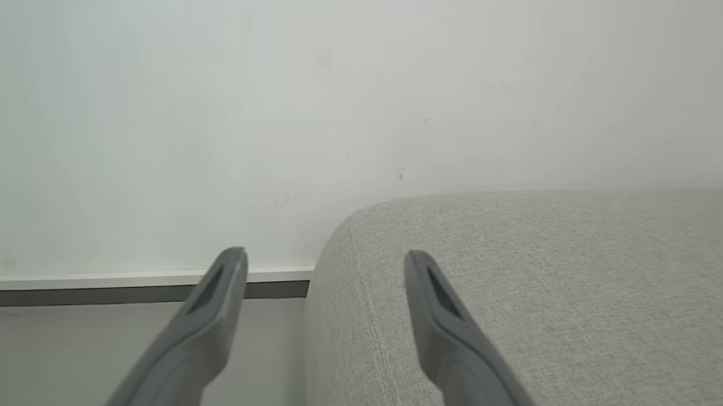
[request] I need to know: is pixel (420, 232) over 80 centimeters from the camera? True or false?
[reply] false
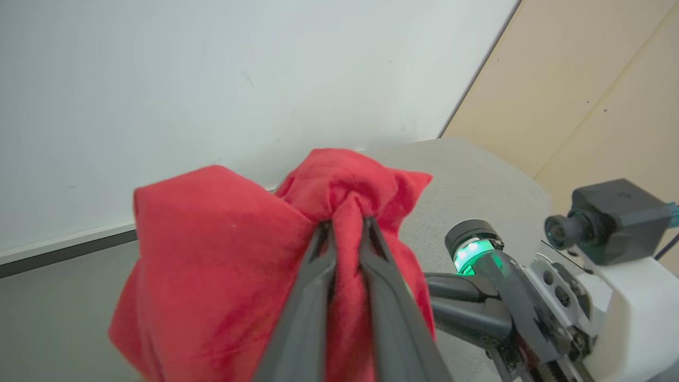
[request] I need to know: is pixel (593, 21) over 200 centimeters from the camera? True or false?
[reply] false
